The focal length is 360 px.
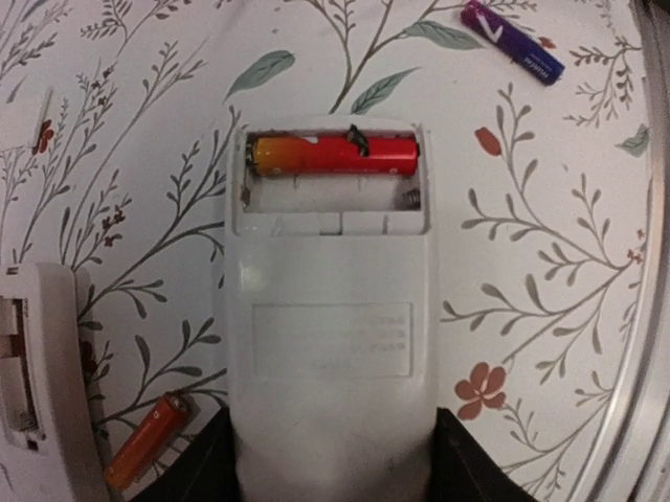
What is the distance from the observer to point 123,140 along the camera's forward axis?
4.17 inches

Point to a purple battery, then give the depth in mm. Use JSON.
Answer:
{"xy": [513, 43], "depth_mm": 103}

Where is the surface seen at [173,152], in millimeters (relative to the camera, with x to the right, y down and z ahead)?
(-51, -30, 105)

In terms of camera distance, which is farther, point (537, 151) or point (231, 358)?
point (537, 151)

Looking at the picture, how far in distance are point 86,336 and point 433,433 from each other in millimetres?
112

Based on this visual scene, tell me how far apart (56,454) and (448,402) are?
12.3cm

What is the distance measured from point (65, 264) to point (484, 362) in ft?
0.47

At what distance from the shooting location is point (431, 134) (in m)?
0.11

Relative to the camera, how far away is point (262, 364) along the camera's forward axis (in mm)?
81

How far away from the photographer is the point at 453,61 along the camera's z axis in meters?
0.11

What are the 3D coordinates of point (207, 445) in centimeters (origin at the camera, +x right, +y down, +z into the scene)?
(-2.9, 4.7, 7.2)

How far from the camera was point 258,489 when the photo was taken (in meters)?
0.08

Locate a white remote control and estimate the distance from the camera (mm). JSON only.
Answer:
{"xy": [330, 315], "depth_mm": 82}

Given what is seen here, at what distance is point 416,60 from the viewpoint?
10.9 cm

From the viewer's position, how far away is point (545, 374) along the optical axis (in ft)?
0.32

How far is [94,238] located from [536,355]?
0.15 meters

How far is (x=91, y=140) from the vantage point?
0.348ft

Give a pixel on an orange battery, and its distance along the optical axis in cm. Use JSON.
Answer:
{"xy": [148, 442], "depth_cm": 8.6}
